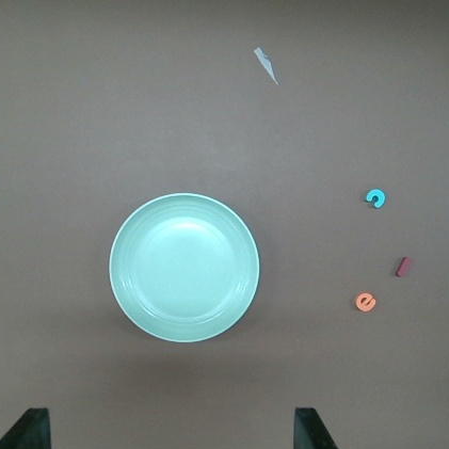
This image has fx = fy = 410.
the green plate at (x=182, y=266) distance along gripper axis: 0.399 metres
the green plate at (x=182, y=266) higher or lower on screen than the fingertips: higher
